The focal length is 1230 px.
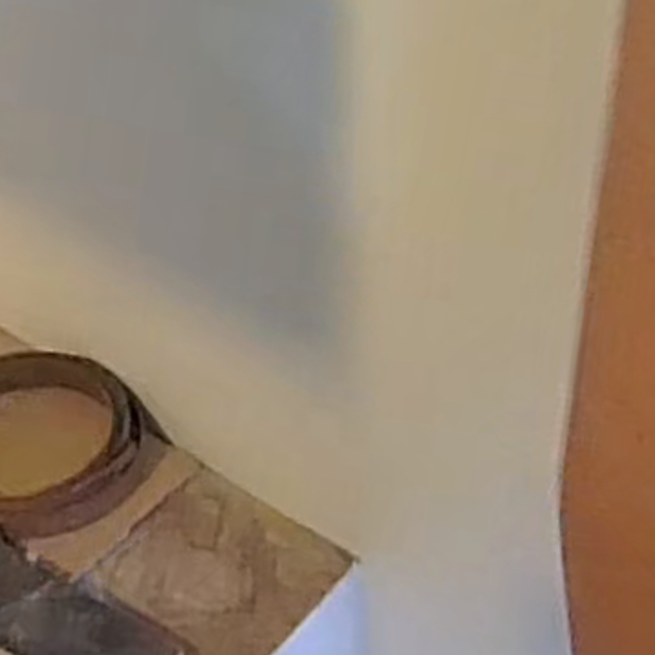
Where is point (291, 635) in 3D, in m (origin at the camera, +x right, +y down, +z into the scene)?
(-0.022, 0.189, 0.765)

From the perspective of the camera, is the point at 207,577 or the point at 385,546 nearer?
the point at 207,577

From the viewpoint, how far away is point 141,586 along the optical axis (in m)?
0.79

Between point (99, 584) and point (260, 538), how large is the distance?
10.5cm

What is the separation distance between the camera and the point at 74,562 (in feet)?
2.63

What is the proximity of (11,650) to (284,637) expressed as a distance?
0.530 feet

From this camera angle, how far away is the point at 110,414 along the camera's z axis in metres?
0.85

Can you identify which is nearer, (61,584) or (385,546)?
(61,584)

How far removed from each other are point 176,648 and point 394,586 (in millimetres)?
200

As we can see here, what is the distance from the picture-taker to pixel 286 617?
0.77 m

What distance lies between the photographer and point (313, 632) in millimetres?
774

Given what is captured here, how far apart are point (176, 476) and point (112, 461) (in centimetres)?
4.4

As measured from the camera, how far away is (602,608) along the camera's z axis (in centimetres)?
35.0

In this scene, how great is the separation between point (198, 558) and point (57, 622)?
0.10m

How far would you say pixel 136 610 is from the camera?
0.77 meters

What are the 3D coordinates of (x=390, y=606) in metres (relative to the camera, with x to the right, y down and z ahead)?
(0.046, 0.201, 0.894)

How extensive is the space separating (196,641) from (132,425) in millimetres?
160

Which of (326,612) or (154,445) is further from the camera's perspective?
(154,445)

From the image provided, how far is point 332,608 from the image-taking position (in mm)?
781

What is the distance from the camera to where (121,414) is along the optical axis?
85.1 centimetres

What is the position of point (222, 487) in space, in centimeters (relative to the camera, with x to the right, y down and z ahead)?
(-7.1, 10.8, 84.5)
